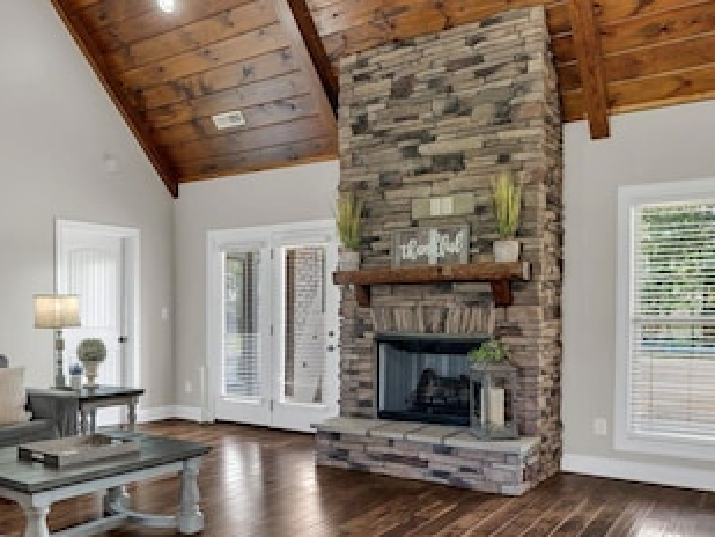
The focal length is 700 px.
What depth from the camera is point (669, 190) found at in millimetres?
5294

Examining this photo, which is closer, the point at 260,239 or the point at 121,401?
the point at 121,401

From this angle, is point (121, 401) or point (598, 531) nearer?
point (598, 531)

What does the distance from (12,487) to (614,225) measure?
4.41 metres

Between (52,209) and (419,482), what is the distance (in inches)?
156

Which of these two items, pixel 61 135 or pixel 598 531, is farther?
pixel 61 135

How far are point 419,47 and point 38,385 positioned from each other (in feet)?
14.1

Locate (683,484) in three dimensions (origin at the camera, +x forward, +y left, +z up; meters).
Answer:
(5.14, -2.18, -1.50)

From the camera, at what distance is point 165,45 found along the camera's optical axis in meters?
6.17

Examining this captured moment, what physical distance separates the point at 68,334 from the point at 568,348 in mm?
4334

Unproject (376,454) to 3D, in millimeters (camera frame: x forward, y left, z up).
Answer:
(5170, -116, -1383)

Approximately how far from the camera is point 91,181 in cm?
646

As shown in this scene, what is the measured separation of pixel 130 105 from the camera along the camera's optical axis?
6838 mm

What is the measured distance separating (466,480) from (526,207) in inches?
75.8

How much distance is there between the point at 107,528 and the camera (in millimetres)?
3509

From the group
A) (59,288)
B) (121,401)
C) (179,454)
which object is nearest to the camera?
(179,454)

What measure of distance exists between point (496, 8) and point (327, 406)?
11.7 ft

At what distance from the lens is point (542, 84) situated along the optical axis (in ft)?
16.9

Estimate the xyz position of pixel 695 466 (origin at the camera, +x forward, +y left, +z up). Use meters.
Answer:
(5.14, -2.25, -1.37)

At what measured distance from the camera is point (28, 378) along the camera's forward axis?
19.0 ft

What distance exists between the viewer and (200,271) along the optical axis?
733 centimetres

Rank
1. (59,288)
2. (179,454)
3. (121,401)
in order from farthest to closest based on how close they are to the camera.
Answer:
1. (59,288)
2. (121,401)
3. (179,454)

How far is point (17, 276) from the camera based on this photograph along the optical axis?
18.7 ft
